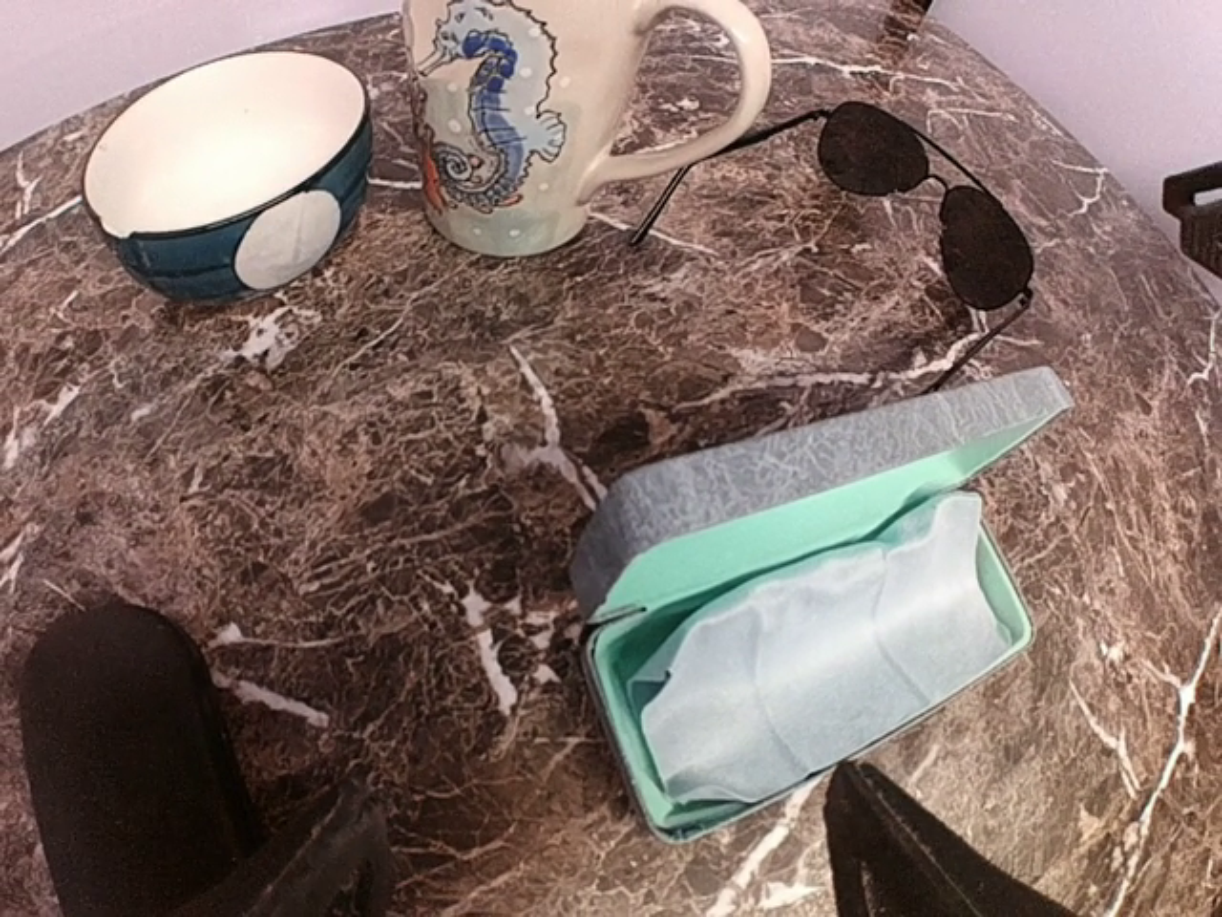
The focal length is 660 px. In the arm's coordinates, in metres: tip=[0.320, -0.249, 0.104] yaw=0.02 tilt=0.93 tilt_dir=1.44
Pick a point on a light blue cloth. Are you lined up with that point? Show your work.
Light blue cloth: at (812, 660)
Spot straight below the gripper: (551, 798)
Offset right in the picture ≈ 0.082 m
Offset up in the picture ≈ 0.039 m
Picture right, in the arm's axes = (cos(yaw), sin(yaw)) = (cos(0.02), sin(0.02)) = (1.000, 0.020)
Picture up, in the arm's axes = (-sin(yaw), cos(yaw)) = (-0.020, 1.000)
Move = offset right · picture right + offset up · picture up = 0.082 · (1.000, 0.020) + 0.039 · (-0.020, 1.000) = (0.081, 0.041) m
Target = tip + move = (0.320, -0.249) + (0.081, 0.041) = (0.401, -0.208) m
Length of the move = √(0.081² + 0.041²) = 0.091 m
Lined up (within 0.02 m)? 0.091 ≥ 0.02, so no
